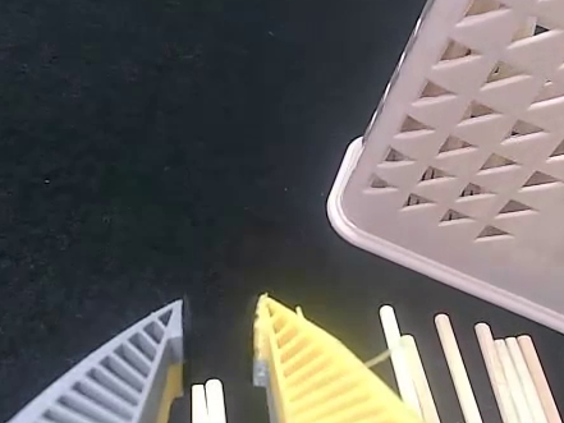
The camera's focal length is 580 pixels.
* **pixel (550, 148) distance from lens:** 194 mm
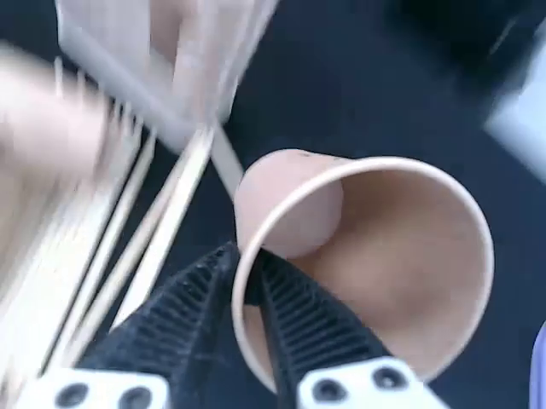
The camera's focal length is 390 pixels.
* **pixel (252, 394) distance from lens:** 281 mm
